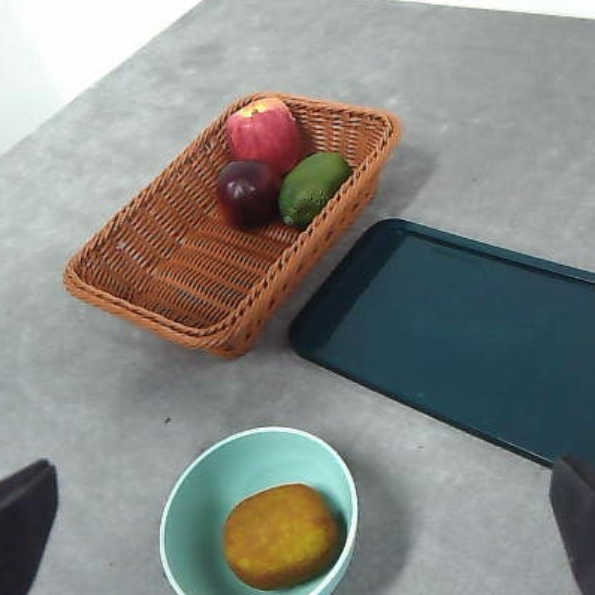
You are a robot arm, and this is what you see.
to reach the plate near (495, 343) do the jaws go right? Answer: Yes.
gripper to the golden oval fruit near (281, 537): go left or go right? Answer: The answer is left.
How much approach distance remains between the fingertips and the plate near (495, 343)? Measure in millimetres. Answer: Close to 349 millimetres.
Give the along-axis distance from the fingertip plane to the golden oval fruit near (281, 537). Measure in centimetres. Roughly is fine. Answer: The golden oval fruit near (281, 537): 22 centimetres.
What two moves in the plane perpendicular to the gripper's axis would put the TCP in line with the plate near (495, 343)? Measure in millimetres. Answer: It's 140 millimetres right and 124 millimetres down.
